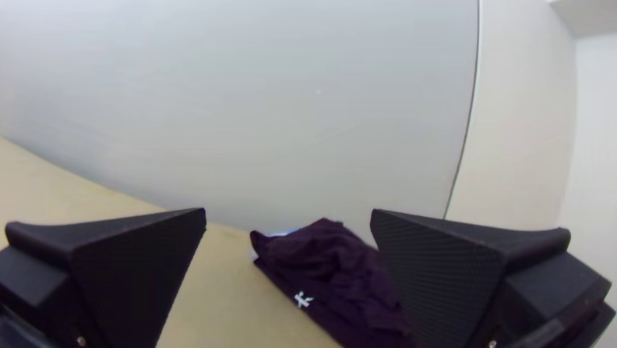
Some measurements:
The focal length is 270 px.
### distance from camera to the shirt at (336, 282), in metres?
About 0.327 m

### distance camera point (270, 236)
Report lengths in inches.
About 17.2 in

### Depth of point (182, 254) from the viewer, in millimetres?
About 85 mm

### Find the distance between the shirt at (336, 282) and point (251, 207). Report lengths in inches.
About 13.8 in

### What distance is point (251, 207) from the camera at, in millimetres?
About 625 mm

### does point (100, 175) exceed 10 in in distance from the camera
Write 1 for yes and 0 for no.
1

